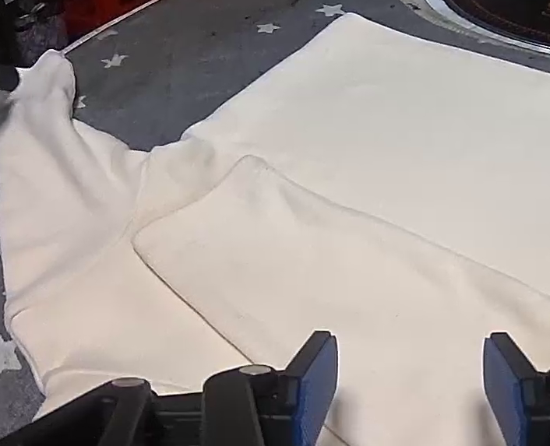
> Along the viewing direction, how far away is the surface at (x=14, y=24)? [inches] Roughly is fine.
62
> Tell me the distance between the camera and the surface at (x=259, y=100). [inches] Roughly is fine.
14
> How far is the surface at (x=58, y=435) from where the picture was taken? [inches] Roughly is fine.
3
